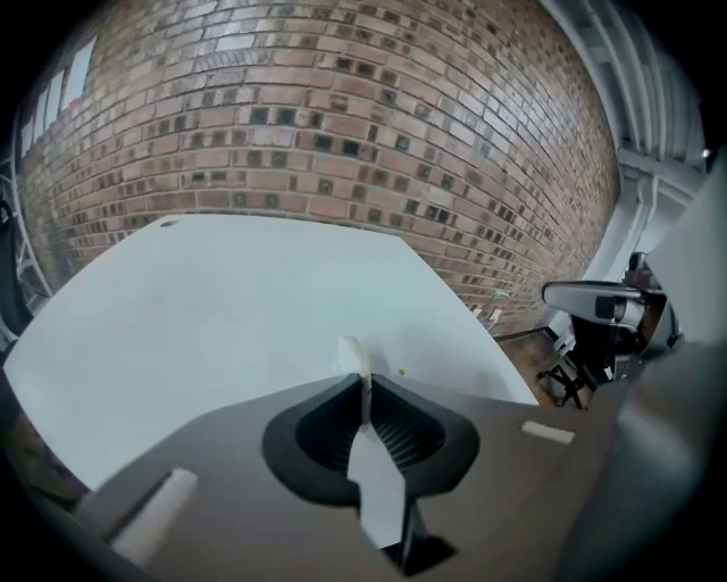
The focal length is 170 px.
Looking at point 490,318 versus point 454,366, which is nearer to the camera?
point 454,366

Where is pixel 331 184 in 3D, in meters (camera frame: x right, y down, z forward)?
(-0.092, -0.308, 0.450)

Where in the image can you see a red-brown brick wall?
[340, 115]

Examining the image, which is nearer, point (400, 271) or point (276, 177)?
point (400, 271)

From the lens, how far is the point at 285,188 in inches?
16.85

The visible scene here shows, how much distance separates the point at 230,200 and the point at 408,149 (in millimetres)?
557

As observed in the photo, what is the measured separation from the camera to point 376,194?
492 mm

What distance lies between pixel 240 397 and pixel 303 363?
0.062m

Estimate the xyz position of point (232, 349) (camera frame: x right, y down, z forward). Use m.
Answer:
(-0.123, 0.056, 0.134)

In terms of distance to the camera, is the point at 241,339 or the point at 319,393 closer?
the point at 319,393

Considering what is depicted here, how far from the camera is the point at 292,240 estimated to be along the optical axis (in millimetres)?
353

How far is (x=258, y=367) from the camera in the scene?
0.425 feet

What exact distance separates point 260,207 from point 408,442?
0.594 m

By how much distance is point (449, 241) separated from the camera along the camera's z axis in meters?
0.641

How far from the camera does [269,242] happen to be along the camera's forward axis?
323 millimetres

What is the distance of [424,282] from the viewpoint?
0.332 metres

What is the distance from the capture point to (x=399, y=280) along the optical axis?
31.6 cm

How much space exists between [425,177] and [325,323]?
21.80 inches
